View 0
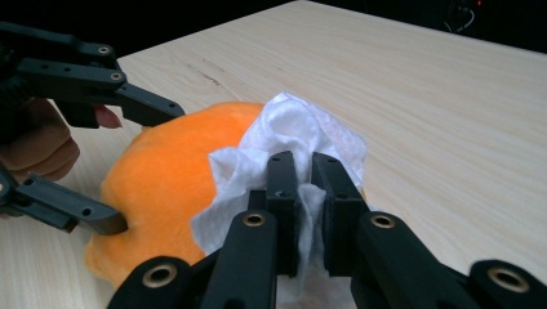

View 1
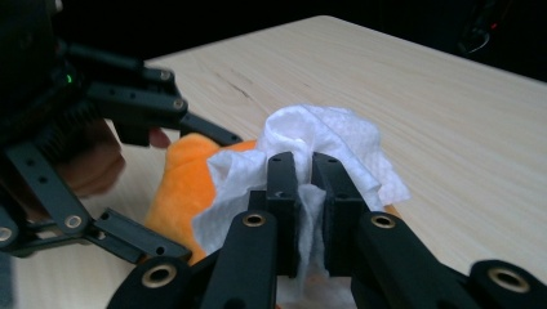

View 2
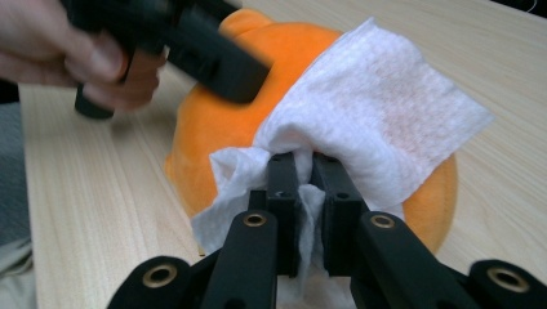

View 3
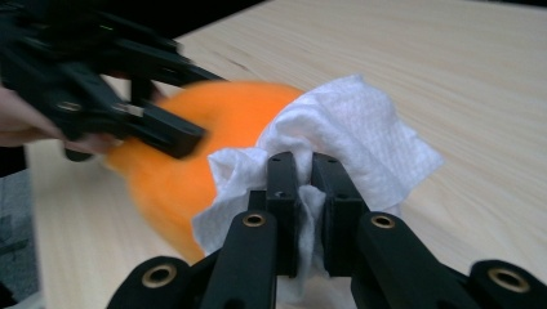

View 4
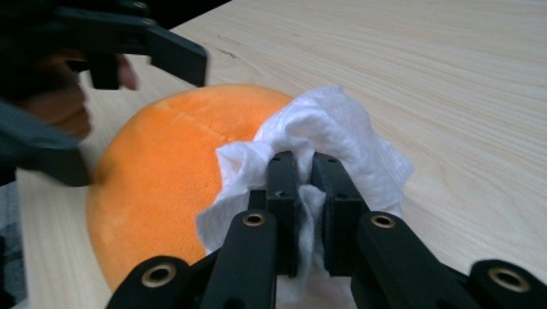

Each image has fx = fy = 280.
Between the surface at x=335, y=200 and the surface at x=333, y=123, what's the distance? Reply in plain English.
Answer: Straight-line distance, the surface at x=335, y=200 to the surface at x=333, y=123: 0.04 m.
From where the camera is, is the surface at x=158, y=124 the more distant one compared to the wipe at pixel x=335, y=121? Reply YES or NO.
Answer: YES.
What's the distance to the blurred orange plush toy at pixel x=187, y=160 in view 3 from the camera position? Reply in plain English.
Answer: The distance from the camera to the blurred orange plush toy at pixel x=187, y=160 in view 3 comes out to 0.14 m.
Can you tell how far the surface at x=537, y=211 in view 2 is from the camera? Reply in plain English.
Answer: The distance between the lens and the surface at x=537, y=211 in view 2 is 0.18 m.
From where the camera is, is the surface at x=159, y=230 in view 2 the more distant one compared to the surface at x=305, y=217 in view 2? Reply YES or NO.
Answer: YES.
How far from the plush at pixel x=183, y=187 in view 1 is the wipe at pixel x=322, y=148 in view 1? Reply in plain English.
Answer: Taking depth into account, the wipe at pixel x=322, y=148 in view 1 and the plush at pixel x=183, y=187 in view 1 are 0.06 m apart.
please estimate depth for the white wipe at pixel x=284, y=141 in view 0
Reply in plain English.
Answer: The distance from the camera to the white wipe at pixel x=284, y=141 in view 0 is 0.10 m.
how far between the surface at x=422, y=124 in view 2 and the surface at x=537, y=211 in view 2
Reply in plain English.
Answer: Between the surface at x=422, y=124 in view 2 and the surface at x=537, y=211 in view 2, the distance is 0.15 m.
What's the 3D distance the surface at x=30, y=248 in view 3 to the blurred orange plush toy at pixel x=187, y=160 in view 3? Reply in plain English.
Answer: The distance separating the surface at x=30, y=248 in view 3 and the blurred orange plush toy at pixel x=187, y=160 in view 3 is roughly 1.31 m.
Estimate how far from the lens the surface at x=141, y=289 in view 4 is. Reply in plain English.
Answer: Relative to the camera, the surface at x=141, y=289 in view 4 sits at a depth of 0.05 m.
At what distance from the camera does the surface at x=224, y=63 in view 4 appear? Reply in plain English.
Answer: From where the picture was taken, the surface at x=224, y=63 in view 4 is about 0.35 m away.
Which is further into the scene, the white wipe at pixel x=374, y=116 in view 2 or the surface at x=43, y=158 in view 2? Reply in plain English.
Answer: Comparing the white wipe at pixel x=374, y=116 in view 2 with the surface at x=43, y=158 in view 2, the object at greater depth is the surface at x=43, y=158 in view 2.
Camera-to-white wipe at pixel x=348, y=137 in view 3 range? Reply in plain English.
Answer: The photo places the white wipe at pixel x=348, y=137 in view 3 at a depth of 0.10 m.
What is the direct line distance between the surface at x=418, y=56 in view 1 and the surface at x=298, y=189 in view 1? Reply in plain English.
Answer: Taking depth into account, the surface at x=418, y=56 in view 1 and the surface at x=298, y=189 in view 1 are 0.48 m apart.
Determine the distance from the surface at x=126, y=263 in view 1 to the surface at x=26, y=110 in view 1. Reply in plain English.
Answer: The 3D distance between the surface at x=126, y=263 in view 1 and the surface at x=26, y=110 in view 1 comes to 0.13 m.
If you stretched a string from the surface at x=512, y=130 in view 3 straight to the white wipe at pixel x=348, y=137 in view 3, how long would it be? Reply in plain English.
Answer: Measured point to point, the surface at x=512, y=130 in view 3 and the white wipe at pixel x=348, y=137 in view 3 are 0.21 m apart.
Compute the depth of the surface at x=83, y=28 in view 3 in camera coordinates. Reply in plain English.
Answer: The estimated depth of the surface at x=83, y=28 in view 3 from the camera is 0.17 m.
